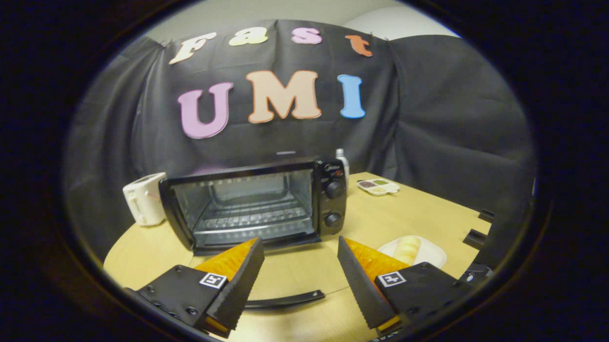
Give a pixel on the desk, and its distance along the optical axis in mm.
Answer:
(428,219), 338 mm

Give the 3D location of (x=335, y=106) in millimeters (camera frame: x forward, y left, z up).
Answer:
(761, -162, 383)

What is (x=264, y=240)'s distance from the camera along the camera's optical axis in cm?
27.4

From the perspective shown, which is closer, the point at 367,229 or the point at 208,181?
the point at 208,181

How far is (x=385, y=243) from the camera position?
0.288 meters

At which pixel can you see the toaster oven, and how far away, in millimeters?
[256,204], 424 millimeters

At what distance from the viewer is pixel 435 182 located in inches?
28.67

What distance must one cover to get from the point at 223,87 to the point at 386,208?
34.26 inches

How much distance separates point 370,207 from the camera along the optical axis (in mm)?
461

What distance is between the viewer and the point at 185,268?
2.32 inches

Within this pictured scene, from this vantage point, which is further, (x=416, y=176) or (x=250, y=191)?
(x=416, y=176)

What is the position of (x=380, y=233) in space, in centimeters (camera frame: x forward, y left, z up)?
(32.7, -18.4, -16.9)

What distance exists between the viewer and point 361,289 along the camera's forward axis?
0.066 m

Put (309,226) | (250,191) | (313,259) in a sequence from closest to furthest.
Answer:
1. (313,259)
2. (309,226)
3. (250,191)

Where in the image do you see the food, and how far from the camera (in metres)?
(408, 249), 0.211 metres

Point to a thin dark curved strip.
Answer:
[286,300]

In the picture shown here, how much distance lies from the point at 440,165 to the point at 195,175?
107.9cm

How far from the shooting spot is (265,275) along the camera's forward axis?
21.7 centimetres

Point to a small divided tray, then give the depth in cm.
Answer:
(378, 186), 58.4 cm

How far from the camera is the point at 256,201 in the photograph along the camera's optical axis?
43.8 centimetres

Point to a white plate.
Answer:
[435, 256]

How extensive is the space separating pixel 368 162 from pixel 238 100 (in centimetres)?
80.8

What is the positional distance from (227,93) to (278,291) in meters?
0.825
